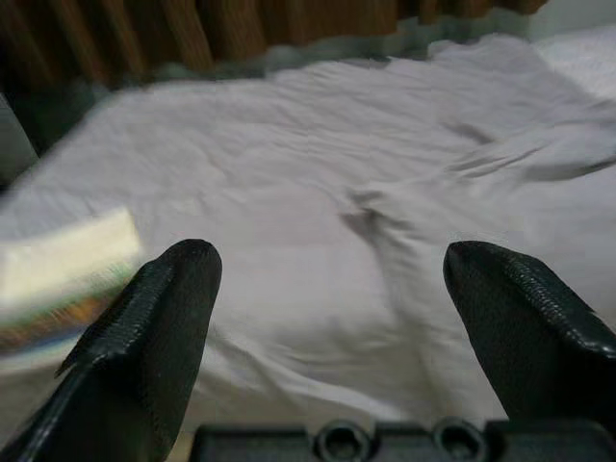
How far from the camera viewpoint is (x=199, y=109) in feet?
3.411

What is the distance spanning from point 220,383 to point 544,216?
42.7 centimetres

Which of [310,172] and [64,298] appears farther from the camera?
[310,172]

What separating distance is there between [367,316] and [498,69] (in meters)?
0.795

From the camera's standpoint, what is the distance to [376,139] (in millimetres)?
790

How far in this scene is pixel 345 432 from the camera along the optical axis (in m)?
0.055

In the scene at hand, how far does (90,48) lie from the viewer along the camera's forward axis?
108.8 cm

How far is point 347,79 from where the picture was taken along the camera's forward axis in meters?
1.065

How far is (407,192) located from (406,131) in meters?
0.348

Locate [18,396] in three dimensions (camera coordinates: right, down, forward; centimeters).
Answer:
(-32.6, 18.9, 43.6)

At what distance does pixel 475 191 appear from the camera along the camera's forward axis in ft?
1.703

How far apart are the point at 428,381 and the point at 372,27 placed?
917 mm

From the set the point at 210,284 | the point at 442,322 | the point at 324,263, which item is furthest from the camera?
the point at 324,263

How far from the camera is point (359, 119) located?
869 mm

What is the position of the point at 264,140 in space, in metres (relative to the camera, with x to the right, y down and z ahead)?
(-0.098, -0.191, 0.846)

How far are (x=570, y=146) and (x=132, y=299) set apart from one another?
2.009ft

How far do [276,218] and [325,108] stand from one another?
44.4cm

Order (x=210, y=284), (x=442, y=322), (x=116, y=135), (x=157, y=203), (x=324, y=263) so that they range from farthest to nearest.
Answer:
(x=116, y=135) > (x=157, y=203) > (x=324, y=263) > (x=442, y=322) > (x=210, y=284)

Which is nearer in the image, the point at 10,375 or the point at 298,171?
the point at 10,375

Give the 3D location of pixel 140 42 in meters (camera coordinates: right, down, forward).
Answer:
(-0.478, -0.523, 1.091)

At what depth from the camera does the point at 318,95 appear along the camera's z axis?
1.012 m

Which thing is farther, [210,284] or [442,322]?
[442,322]

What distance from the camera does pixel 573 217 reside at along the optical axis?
45.9 centimetres
